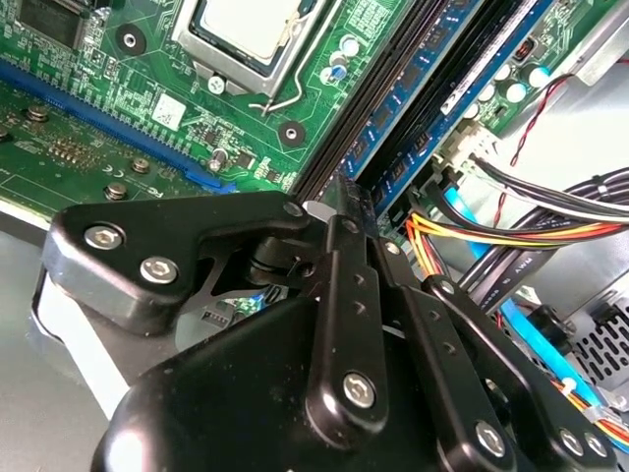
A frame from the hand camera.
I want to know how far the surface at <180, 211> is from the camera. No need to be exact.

The surface at <180, 211> has a depth from the camera of 4 inches.

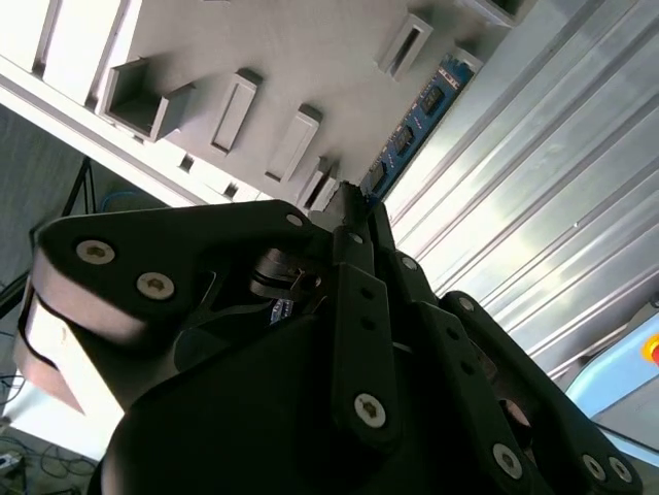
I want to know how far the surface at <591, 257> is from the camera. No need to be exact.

The surface at <591, 257> has a depth from the camera of 13 inches.

